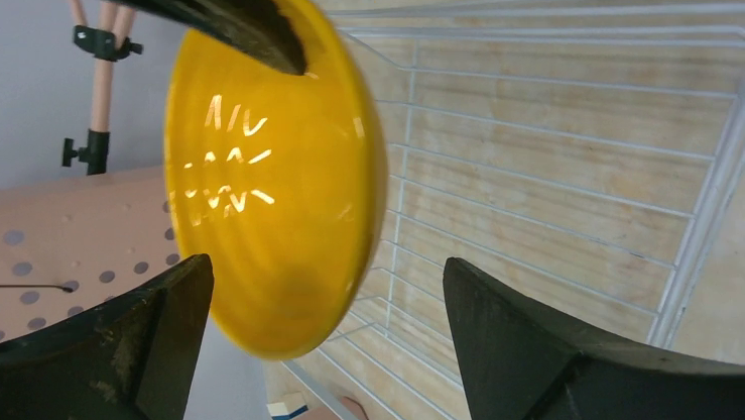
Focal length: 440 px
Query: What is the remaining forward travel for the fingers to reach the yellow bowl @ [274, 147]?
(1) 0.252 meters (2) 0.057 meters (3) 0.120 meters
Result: 2
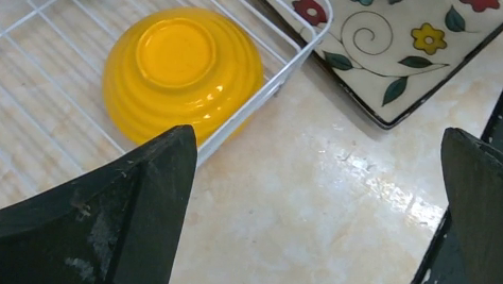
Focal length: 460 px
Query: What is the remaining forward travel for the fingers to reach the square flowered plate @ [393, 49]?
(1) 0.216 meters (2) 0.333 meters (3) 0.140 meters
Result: 1
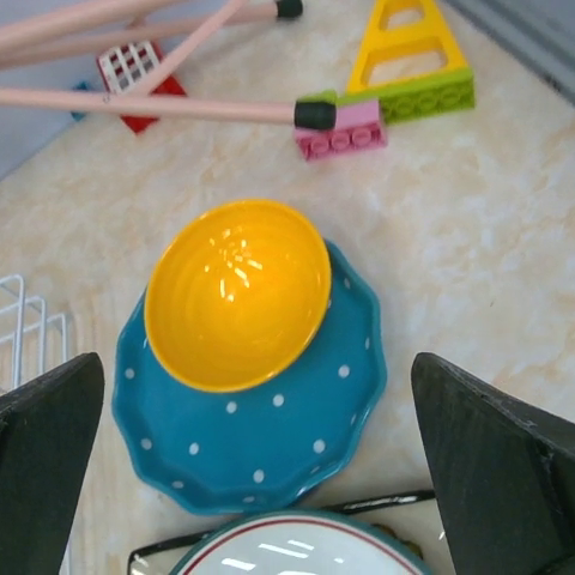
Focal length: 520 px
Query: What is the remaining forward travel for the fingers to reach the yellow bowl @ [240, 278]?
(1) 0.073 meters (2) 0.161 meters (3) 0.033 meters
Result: 2
